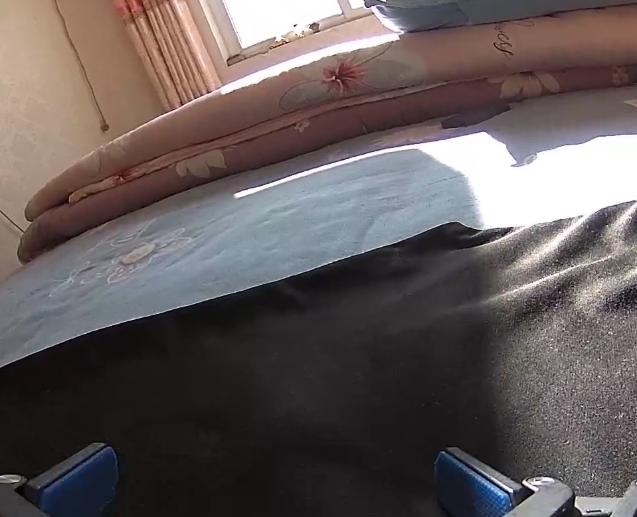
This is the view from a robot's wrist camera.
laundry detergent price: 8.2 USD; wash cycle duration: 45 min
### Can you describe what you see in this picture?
A piece of black fabric lies on a bed with a light blue sheet, with folded floral bedding behind it and sunlight coming in through a window.

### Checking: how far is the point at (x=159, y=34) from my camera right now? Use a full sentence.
By my estimate, the point at (x=159, y=34) is 244.7cm from the camera.

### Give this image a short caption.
Black cloth on a sunlit bed

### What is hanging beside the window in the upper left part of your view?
A pinkish curtain

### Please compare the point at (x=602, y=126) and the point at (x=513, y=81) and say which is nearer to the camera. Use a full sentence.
Of the point at (x=602, y=126) and the point at (x=513, y=81), the camera is closer to the point at (x=602, y=126).

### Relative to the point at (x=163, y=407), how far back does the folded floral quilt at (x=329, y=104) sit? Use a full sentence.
Compared with the point at (x=163, y=407), the folded floral quilt at (x=329, y=104) is farther from the lens by 76.4cm.

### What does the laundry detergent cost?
The laundry detergent costs 8.2 USD.

